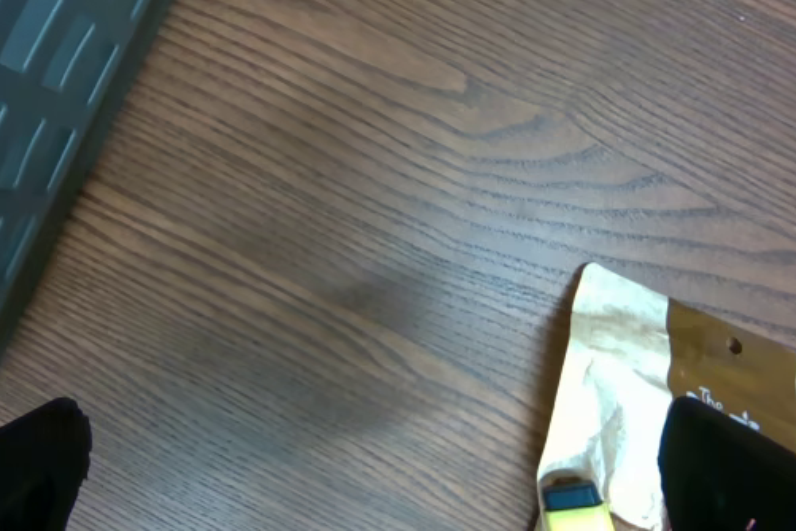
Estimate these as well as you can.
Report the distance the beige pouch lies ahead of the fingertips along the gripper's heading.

Along the tool axis, the beige pouch sits beyond the tool tip by 112 millimetres.

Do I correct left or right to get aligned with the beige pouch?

With respect to the fingers, the beige pouch is located on the right.

